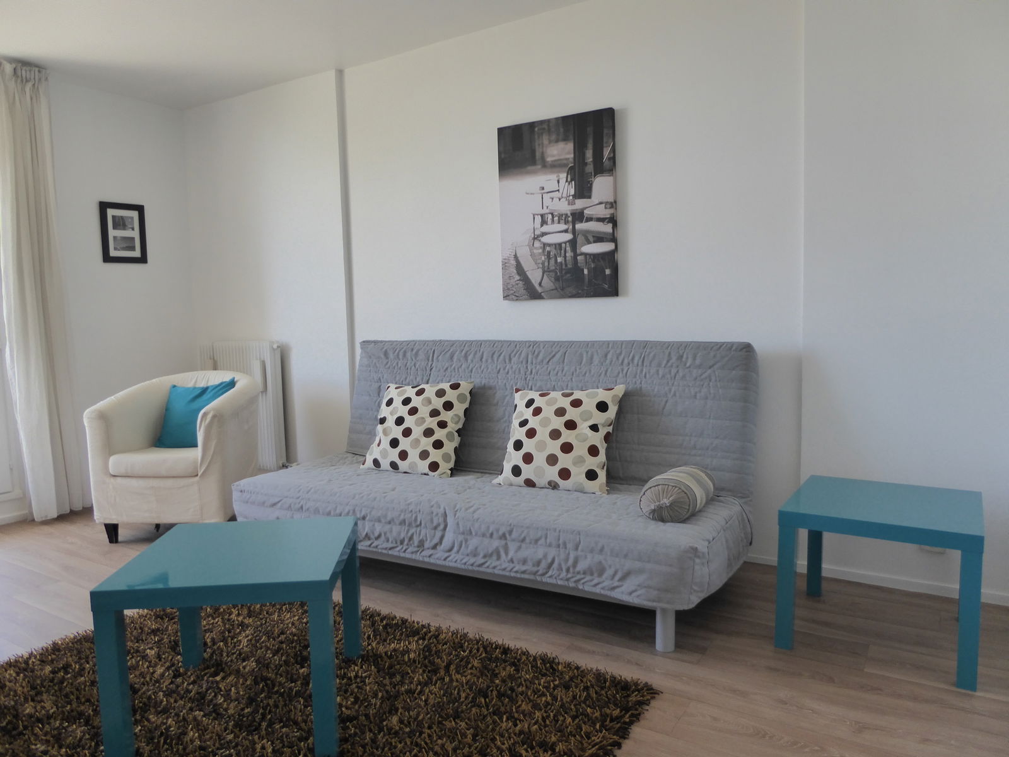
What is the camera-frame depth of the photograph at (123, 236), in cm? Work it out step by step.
Edges: (124, 203), (124, 263)
Actual size parallel to the image plane ≈ 37.2 cm
Size in pixels = 263 - 203 = 60 px
Focal length ≈ 730 px
Depth = focal length · actual size / size in pixels = 730 · 37.2 / 60 = 452.6 cm
